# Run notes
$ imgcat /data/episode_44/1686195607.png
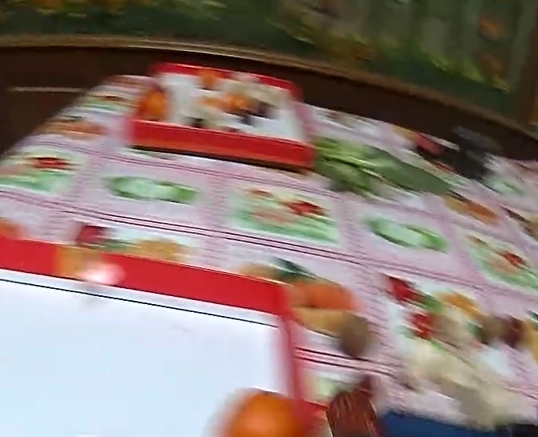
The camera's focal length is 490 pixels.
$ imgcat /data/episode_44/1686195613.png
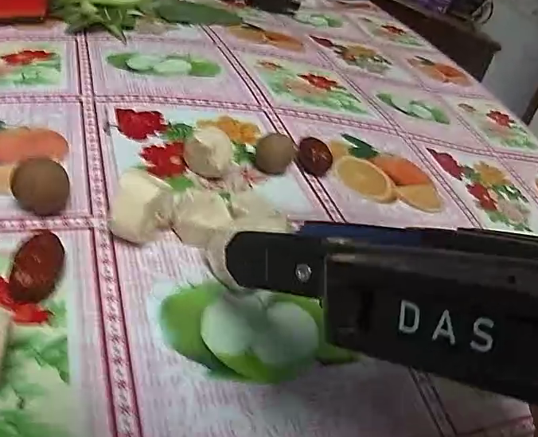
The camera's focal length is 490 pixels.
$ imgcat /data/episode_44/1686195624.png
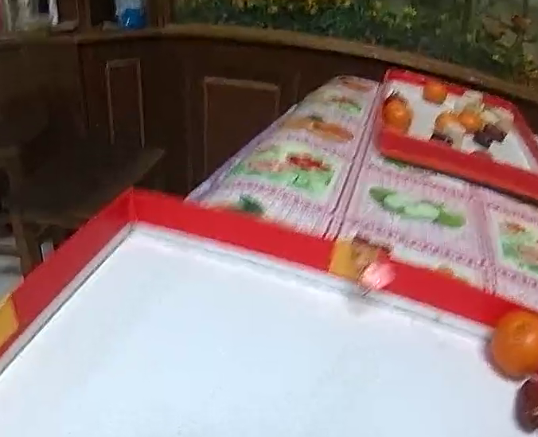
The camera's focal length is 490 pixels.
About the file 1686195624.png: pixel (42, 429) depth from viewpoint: 163 mm
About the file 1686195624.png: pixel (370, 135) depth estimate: 547 mm
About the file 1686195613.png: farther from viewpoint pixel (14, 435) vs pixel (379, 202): pixel (379, 202)
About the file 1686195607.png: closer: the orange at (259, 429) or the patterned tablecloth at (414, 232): the orange
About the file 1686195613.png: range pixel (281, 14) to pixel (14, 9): 353 mm
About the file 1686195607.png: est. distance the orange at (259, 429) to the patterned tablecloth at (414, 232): 335 mm
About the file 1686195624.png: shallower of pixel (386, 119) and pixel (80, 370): pixel (80, 370)
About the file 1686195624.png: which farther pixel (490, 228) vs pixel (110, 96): pixel (110, 96)
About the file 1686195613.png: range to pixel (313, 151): 283 mm
